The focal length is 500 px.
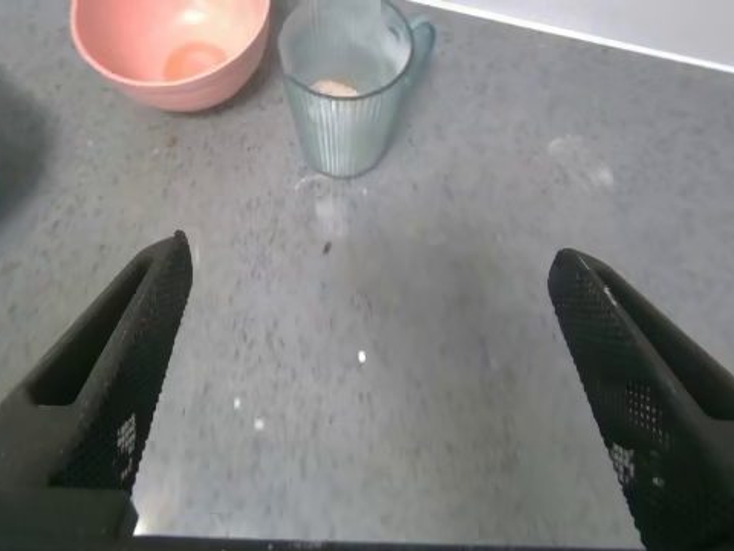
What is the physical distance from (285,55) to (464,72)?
188mm

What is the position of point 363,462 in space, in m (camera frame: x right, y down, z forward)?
(-0.003, 0.125, 0.329)

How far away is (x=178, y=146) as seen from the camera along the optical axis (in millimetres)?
399

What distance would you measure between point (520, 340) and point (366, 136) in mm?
179

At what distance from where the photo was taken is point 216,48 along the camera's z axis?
1.354ft

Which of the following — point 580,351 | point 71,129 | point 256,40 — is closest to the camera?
point 580,351

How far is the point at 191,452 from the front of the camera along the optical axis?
0.325 m

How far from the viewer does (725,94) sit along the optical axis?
0.440 meters

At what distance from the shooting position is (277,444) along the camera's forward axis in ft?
1.081

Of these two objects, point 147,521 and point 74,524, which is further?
point 147,521

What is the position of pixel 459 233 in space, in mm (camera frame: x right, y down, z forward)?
(70, -32, 386)

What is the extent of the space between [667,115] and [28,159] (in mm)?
531

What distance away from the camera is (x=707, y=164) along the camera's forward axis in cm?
41.7

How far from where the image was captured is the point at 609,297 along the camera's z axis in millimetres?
102

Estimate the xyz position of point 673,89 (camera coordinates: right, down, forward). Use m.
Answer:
(0.258, -0.157, 0.439)

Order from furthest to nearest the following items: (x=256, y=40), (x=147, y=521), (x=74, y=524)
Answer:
(x=256, y=40), (x=147, y=521), (x=74, y=524)

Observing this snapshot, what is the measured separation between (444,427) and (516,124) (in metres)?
0.251

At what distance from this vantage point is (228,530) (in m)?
0.311

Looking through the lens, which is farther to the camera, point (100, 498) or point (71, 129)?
point (71, 129)

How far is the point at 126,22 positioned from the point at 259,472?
0.358 metres

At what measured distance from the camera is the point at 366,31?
33.0cm

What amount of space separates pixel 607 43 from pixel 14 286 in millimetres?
530

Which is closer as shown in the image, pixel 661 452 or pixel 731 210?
pixel 661 452
